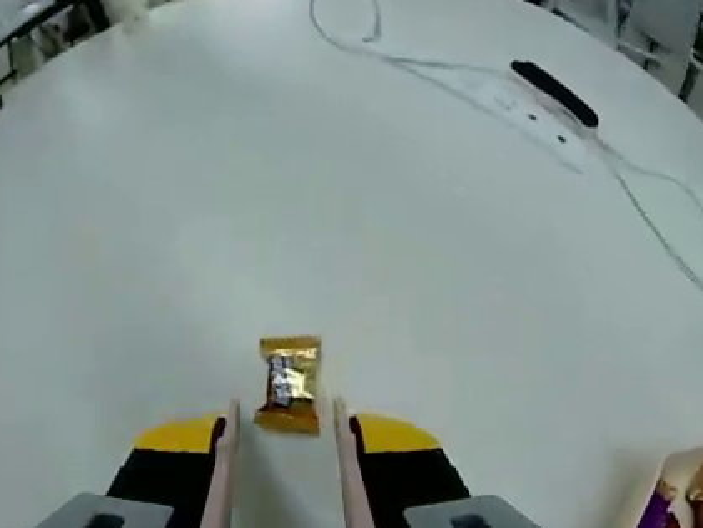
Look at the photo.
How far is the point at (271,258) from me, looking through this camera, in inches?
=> 7.3
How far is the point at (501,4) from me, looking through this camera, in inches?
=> 20.6
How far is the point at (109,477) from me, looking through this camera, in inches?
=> 4.5
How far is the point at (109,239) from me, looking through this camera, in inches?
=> 7.3
